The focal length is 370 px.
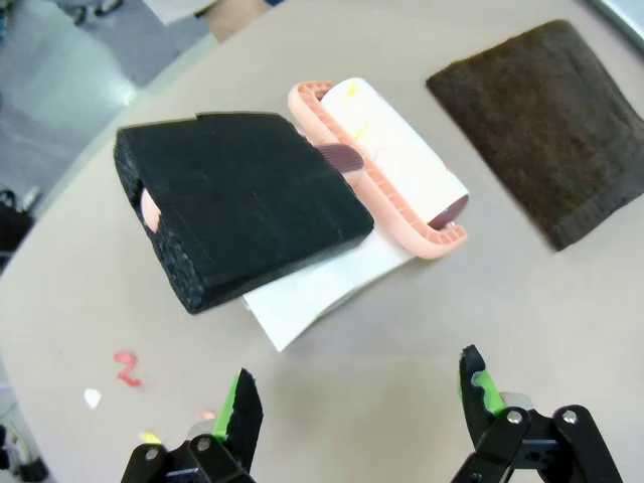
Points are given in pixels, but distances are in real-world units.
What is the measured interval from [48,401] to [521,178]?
1.524 feet

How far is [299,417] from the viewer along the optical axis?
23.4 cm

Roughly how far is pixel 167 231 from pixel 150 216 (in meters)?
0.012

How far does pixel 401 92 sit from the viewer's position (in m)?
0.261

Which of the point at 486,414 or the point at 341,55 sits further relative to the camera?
the point at 341,55

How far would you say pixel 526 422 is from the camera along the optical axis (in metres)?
0.079

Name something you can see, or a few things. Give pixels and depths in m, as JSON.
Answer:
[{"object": "black foam handle", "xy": [243, 206], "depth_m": 0.121}, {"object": "white sheet", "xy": [322, 287], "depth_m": 0.158}]

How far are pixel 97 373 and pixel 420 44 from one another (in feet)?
1.298

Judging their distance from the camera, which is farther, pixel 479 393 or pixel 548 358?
pixel 548 358

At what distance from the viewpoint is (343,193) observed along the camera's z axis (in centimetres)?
15.5

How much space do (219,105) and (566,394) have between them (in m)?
0.354

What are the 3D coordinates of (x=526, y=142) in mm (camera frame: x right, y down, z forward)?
(147, -75, 227)

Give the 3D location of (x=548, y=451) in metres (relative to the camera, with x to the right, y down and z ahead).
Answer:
(0.061, 0.055, 0.074)

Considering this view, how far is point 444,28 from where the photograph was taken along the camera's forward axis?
266mm

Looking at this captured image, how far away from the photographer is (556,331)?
213 millimetres

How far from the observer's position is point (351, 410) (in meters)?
0.229

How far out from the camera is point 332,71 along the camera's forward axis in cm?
27.4

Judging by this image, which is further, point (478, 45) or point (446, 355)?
point (478, 45)
